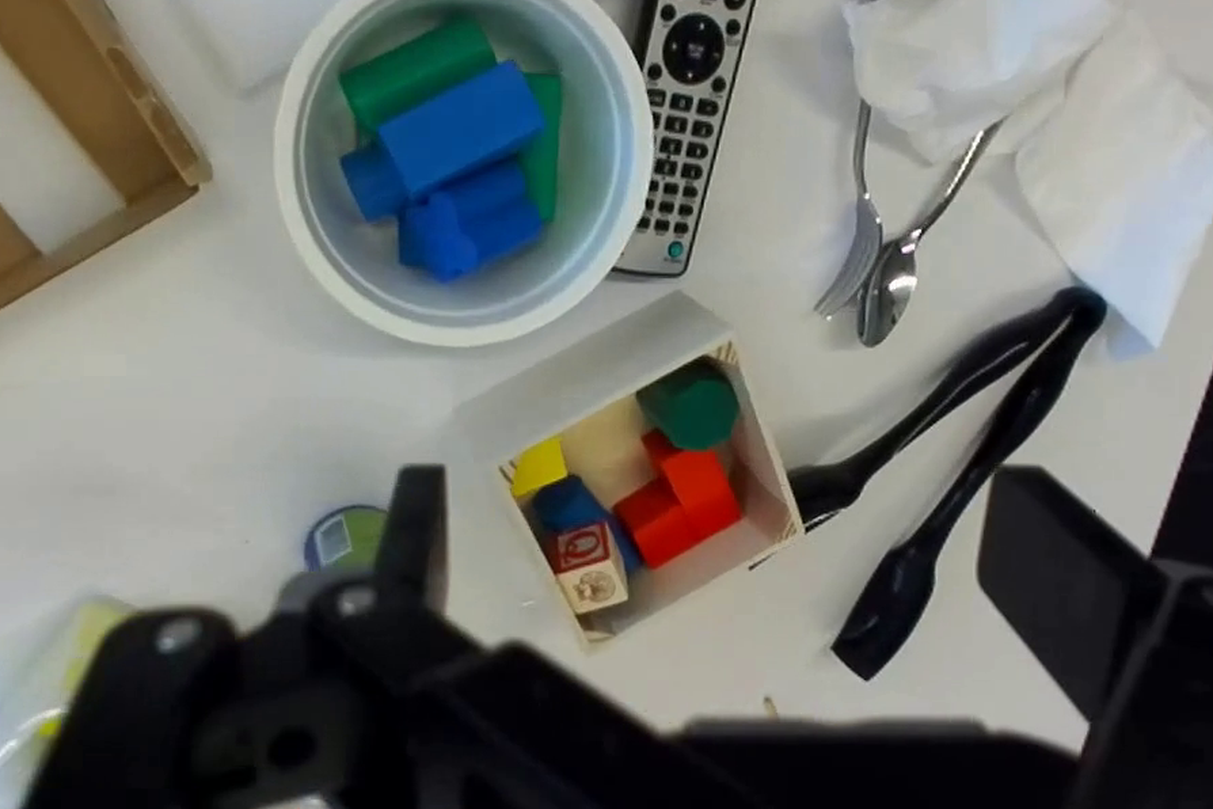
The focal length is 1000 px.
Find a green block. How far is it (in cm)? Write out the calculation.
Location: (441, 59)
Opposite edges: (349, 106), (487, 38)
Size in pixels = sqrt((487 - 349)^2 + (106 - 38)^2) = 154 px
True size: about 6.3 cm
Distance from the camera = focal length * true size / size in pixels = 1000 * 6.3 / 154 = 40.9 cm
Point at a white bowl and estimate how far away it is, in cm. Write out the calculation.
Location: (550, 29)
Opposite edges: (276, 148), (651, 148)
Size in pixels = 651 - 276 = 375 px
True size: about 15.6 cm
Distance from the camera = focal length * true size / size in pixels = 1000 * 15.6 / 375 = 41.6 cm
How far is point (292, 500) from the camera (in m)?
0.51
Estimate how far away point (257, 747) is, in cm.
11.2
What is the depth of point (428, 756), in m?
0.10
